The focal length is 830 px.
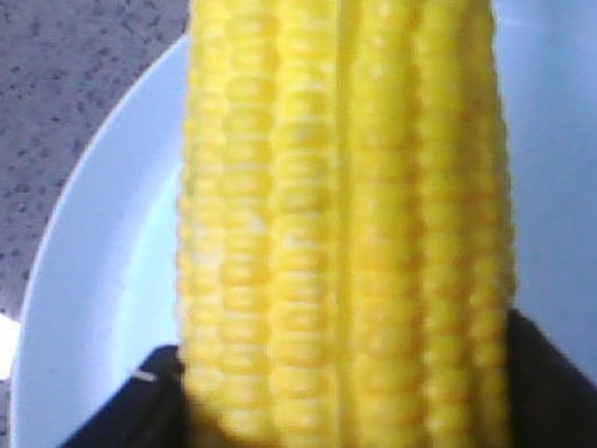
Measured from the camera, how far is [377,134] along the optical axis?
101mm

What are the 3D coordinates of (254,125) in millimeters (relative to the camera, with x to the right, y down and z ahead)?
(-5, -12, 103)

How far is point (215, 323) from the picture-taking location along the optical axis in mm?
102

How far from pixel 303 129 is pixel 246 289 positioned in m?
0.021

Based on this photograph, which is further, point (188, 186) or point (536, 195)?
point (536, 195)

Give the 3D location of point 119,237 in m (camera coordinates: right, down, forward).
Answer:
(-0.045, 0.003, 0.214)

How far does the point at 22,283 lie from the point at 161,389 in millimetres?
150

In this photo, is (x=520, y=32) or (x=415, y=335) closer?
(x=415, y=335)

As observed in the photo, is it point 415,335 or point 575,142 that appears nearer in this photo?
point 415,335

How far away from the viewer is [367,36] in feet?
0.332

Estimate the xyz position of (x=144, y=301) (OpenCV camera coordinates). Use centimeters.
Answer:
(-3.8, 1.9, 21.3)

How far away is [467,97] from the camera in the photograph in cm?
10.7

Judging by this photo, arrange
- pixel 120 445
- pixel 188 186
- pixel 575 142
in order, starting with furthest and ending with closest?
pixel 575 142 → pixel 188 186 → pixel 120 445

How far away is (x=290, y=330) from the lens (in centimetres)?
9.9

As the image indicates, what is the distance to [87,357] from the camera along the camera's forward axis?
0.211 m

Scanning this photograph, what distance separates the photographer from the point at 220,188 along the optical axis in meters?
0.104

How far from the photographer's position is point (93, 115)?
240 mm

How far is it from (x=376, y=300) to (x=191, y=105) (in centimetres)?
3.6

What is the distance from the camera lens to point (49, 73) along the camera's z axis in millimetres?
251

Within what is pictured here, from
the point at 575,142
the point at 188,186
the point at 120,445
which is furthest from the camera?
the point at 575,142

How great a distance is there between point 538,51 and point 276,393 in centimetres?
11.2

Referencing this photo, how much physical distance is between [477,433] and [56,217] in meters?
0.139
